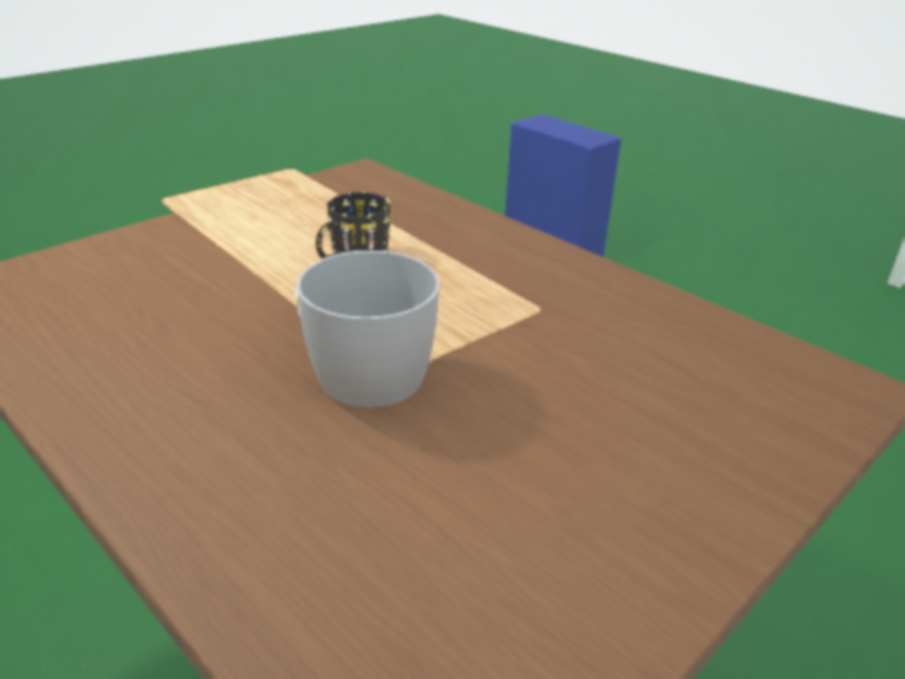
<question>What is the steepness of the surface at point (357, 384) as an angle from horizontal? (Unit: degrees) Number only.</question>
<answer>79</answer>
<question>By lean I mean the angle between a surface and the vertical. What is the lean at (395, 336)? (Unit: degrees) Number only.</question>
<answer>2</answer>
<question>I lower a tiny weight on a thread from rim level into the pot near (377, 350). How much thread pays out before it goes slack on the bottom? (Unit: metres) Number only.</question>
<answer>0.119</answer>
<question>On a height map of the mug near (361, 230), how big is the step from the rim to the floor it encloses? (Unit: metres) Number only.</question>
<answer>0.082</answer>
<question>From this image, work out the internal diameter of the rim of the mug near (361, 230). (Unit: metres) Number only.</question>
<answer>0.084</answer>
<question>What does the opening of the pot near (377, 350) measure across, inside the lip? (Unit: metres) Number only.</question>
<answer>0.143</answer>
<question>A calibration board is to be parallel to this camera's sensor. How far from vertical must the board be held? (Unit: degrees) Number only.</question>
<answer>33</answer>
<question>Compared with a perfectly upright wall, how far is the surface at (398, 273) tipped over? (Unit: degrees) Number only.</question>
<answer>2</answer>
